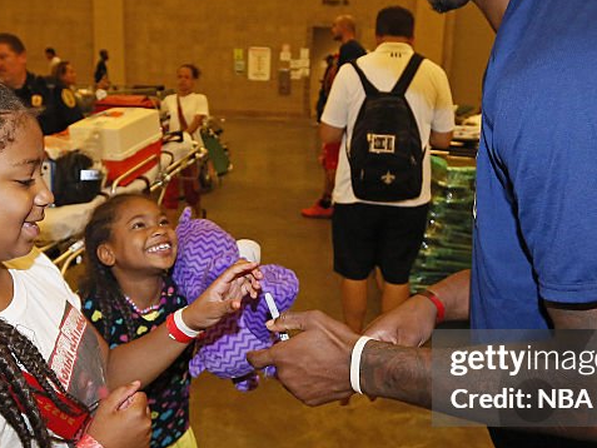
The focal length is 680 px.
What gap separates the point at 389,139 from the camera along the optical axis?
13.1 feet

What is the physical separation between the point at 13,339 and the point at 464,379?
0.86 meters

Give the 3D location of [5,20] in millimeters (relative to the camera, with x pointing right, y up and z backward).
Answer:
(-7695, 5342, -17878)

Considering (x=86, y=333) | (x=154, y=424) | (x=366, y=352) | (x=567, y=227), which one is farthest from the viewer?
(x=154, y=424)

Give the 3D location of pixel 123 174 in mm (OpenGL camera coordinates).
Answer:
(-1087, 306, -4210)

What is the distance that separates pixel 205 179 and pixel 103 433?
26.4 ft

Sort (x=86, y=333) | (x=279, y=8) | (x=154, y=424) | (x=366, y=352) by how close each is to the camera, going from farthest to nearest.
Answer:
1. (x=279, y=8)
2. (x=154, y=424)
3. (x=86, y=333)
4. (x=366, y=352)

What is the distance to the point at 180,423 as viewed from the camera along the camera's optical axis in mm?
2296

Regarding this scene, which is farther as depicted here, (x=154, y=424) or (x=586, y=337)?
(x=154, y=424)

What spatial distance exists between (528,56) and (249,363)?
1159 mm

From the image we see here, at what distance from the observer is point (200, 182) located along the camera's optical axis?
912cm

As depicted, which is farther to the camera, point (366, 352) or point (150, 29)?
point (150, 29)

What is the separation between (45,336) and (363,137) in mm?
2865

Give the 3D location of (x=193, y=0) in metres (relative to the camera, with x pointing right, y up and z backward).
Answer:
(-2.75, 5.85, -17.76)

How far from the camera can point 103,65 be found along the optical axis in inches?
571

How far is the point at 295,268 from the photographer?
643 centimetres

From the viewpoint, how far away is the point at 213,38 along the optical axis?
18.2 metres

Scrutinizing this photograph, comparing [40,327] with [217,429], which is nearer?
[40,327]

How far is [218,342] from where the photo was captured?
79.6 inches

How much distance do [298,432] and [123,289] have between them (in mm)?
1910

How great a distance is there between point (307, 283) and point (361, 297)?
1636 millimetres

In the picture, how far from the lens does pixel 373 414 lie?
4030 mm

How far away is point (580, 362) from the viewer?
1.05 metres
